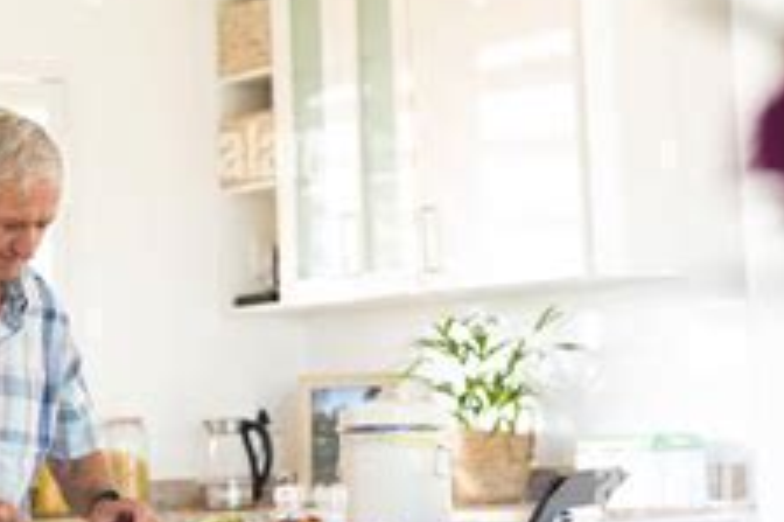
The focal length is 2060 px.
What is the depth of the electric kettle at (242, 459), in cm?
607.0
